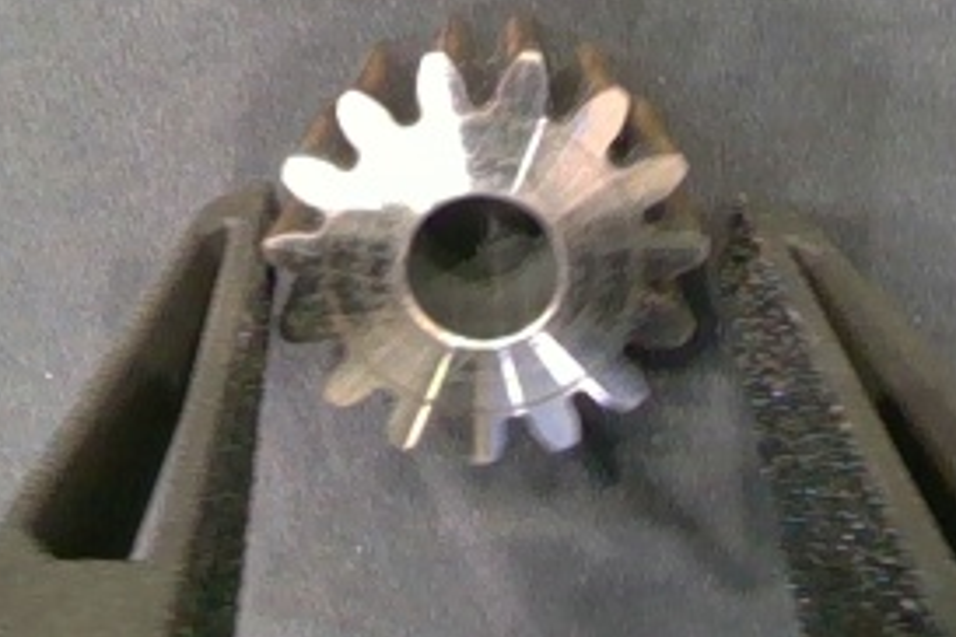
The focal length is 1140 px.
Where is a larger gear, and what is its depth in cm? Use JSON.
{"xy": [488, 260], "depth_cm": 12.4}
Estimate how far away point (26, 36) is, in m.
0.13
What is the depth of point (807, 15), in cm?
12.7
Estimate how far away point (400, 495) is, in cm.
15.1
